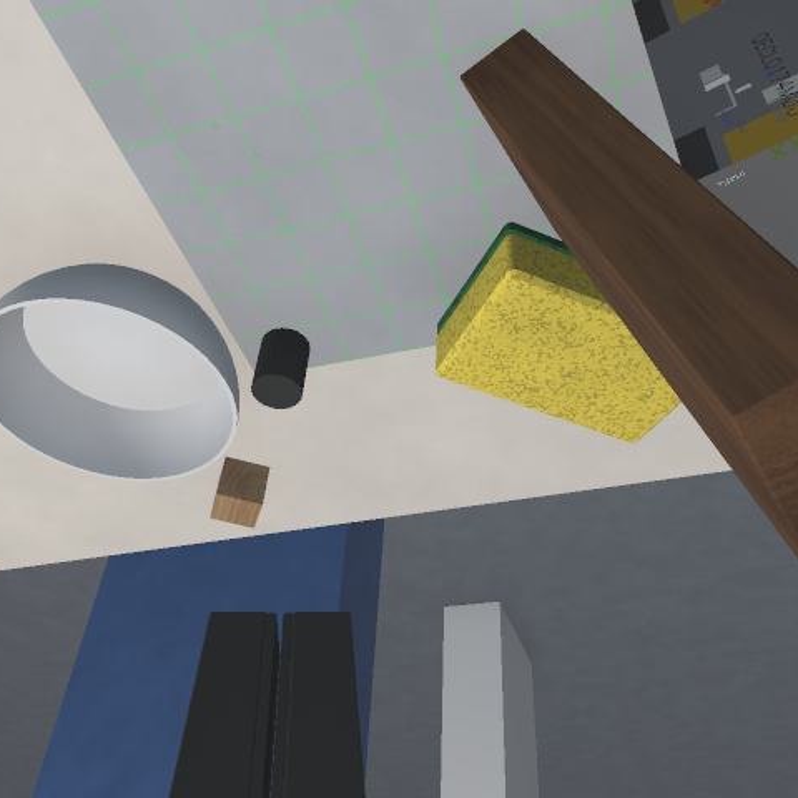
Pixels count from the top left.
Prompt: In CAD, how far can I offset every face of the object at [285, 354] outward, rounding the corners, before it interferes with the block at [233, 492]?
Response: ~0.080 metres

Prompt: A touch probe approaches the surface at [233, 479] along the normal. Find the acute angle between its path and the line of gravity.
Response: ~90°

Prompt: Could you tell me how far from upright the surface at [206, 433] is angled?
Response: ~17°

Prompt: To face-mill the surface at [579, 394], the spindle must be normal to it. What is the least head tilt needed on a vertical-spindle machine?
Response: ~0°

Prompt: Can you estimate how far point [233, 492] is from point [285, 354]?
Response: ~0.101 metres

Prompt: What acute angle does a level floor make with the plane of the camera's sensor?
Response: ~49°

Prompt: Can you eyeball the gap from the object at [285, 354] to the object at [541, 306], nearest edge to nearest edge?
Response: ~0.054 metres

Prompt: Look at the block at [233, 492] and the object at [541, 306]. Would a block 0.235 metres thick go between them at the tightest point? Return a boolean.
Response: False

